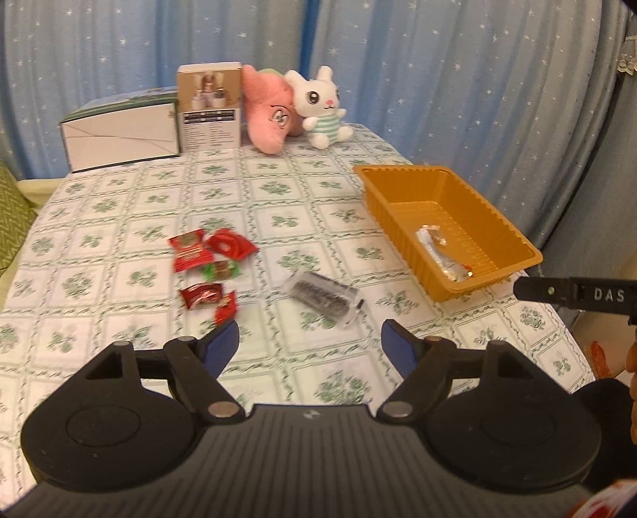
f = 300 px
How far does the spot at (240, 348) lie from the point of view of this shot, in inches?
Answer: 11.0
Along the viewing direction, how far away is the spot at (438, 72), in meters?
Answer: 0.751
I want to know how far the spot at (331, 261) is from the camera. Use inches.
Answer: 15.1
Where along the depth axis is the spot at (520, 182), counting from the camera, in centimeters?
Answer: 96.4
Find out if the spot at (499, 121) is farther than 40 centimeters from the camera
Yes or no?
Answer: Yes
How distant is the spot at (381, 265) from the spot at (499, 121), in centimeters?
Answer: 90.7
